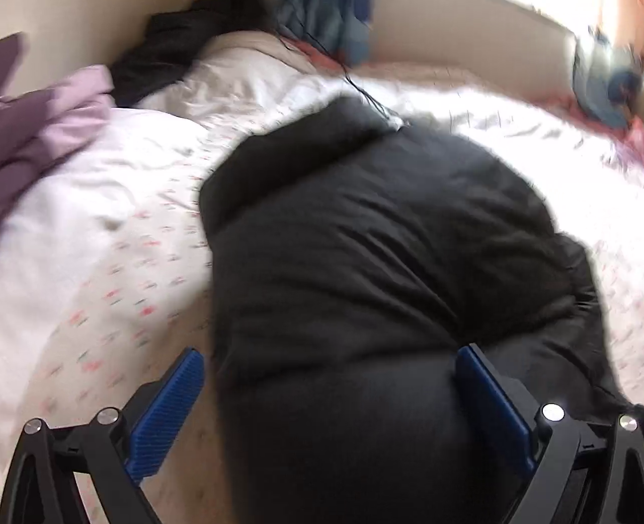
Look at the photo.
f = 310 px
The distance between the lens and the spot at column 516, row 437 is 5.9 centimeters.
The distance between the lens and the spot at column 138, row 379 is 19.3 centimeters.
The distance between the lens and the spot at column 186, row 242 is 31.9 centimeters.
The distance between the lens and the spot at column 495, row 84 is 91.0 centimeters.
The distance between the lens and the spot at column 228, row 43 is 63.2 centimeters.
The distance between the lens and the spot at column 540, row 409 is 6.1 centimeters.
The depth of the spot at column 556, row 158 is 56.8 centimeters.
